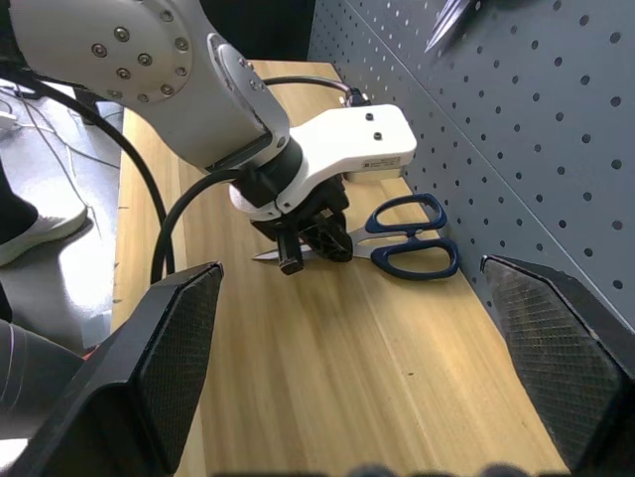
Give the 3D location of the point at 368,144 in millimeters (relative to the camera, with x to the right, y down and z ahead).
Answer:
(33, -58, 236)

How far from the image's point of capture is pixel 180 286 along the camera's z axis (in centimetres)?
8.1

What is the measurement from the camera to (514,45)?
0.263 m

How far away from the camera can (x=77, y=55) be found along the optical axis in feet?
0.506

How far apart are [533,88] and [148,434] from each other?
11.34 inches

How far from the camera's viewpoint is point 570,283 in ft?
0.258

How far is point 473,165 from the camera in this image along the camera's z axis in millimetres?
316

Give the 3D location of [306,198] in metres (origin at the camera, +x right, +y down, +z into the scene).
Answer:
(-0.005, -0.027, 0.255)

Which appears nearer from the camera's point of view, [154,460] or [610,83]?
[154,460]

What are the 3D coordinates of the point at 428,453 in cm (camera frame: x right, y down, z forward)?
(7.1, 13.3, 24.2)

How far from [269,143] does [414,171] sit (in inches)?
8.85

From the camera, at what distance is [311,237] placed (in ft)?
0.950

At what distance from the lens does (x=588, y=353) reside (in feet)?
0.216

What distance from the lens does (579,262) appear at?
238 mm

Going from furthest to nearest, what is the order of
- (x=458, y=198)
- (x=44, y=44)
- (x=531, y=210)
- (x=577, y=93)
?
(x=458, y=198), (x=531, y=210), (x=577, y=93), (x=44, y=44)

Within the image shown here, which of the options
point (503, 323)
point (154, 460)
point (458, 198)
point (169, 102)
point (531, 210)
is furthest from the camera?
point (458, 198)

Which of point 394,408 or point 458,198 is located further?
point 458,198

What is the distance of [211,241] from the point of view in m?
0.327

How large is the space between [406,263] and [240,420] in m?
0.189

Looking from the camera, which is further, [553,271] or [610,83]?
[610,83]

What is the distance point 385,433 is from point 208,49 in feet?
0.789

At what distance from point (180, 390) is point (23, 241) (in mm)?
1245

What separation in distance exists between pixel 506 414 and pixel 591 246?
0.415ft
